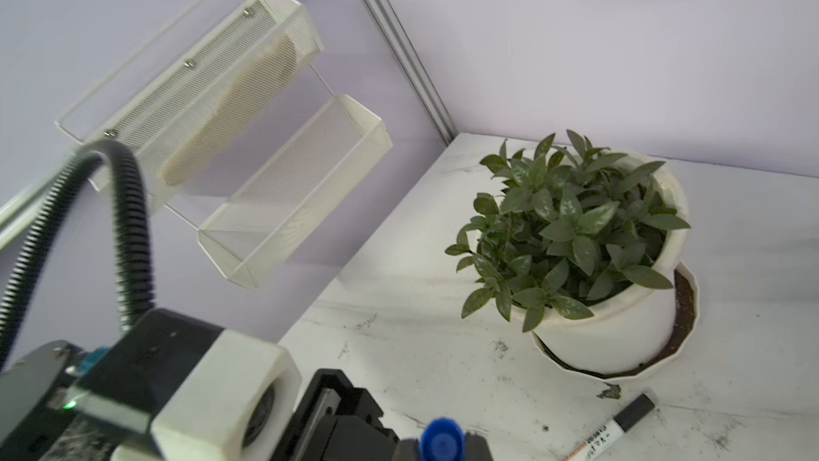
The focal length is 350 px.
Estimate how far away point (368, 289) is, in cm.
63.6
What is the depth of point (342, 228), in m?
0.74
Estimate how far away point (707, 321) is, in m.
0.32
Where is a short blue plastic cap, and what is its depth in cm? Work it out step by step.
Location: (442, 440)
Edges: (420, 448), (463, 448)
Size in pixels = 463 - 420 = 43 px
Actual size ≈ 1.1 cm
Distance = focal length × actual size / size in pixels = 350 × 1.1 / 43 = 9.0 cm
